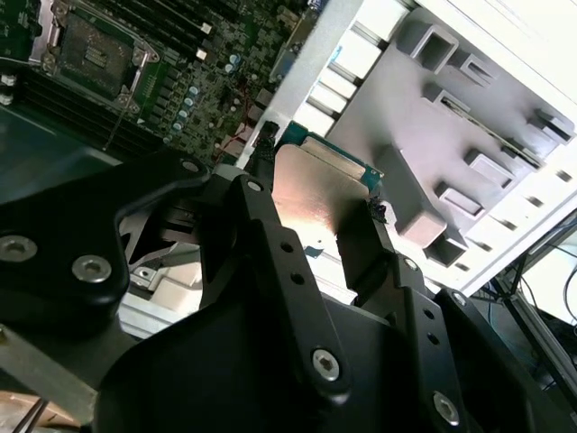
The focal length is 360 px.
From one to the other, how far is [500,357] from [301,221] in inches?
3.39

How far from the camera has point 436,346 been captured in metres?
0.082

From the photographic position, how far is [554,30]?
327mm

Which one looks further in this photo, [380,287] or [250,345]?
[380,287]

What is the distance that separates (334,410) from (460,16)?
37.0cm

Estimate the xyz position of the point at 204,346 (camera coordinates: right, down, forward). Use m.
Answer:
(-0.015, 0.024, 0.064)

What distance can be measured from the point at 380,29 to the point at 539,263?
1403 millimetres

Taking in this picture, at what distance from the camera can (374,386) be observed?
0.071 m

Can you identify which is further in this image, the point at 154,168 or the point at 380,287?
the point at 380,287

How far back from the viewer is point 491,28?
32.7 cm

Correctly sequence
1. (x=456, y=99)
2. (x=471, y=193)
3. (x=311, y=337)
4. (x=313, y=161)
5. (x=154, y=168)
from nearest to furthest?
(x=311, y=337) < (x=154, y=168) < (x=313, y=161) < (x=456, y=99) < (x=471, y=193)

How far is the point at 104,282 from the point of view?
0.063 meters

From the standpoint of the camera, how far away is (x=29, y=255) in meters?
0.061

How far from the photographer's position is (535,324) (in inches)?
46.51

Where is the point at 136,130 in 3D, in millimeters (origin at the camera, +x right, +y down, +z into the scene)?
(-154, -87, 365)

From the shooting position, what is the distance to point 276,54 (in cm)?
32.7

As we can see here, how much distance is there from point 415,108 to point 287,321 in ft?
1.145

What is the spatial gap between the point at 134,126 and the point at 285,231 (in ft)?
1.068

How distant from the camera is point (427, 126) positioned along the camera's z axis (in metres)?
0.373

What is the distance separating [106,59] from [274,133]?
0.222m

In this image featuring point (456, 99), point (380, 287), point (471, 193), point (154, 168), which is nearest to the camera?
point (154, 168)

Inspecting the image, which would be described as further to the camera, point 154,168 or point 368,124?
point 368,124

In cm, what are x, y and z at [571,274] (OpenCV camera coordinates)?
(111.3, 23.4, 138.4)
